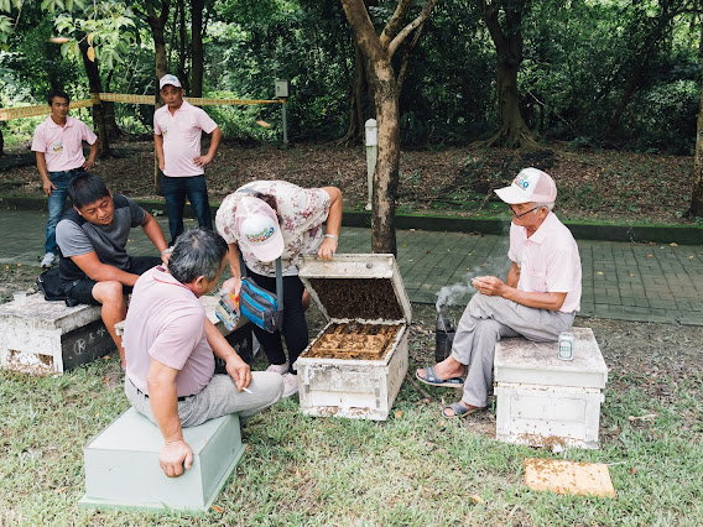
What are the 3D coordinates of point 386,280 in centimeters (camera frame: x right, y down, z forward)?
(23, 11, 441)

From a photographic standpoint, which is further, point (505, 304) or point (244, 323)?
point (244, 323)

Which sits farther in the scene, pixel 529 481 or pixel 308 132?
pixel 308 132

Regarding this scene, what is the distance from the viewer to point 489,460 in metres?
3.61

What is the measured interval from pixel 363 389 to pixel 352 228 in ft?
20.3

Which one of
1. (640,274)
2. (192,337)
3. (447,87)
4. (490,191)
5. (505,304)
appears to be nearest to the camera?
(192,337)

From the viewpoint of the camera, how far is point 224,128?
17.5 m

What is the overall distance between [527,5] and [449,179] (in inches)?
168

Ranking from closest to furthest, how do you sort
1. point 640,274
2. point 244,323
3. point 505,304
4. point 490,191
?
1. point 505,304
2. point 244,323
3. point 640,274
4. point 490,191

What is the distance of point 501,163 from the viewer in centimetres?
1205

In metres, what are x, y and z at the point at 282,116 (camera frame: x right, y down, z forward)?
(-1.70, -3.62, 16.28)

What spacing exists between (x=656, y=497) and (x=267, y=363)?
283cm

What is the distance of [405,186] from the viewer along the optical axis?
11545 mm

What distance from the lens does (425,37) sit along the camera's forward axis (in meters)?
14.6

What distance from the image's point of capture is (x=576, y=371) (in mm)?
3547

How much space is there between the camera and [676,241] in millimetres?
8667

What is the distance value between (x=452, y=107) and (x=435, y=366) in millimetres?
11734

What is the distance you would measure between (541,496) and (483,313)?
115 centimetres

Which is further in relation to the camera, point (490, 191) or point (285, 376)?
point (490, 191)

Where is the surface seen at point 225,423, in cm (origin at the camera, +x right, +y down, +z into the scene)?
(-65, 84, 343)

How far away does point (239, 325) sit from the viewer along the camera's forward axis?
4.85 meters

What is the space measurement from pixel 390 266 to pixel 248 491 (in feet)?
5.49

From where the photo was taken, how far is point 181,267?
3165 mm
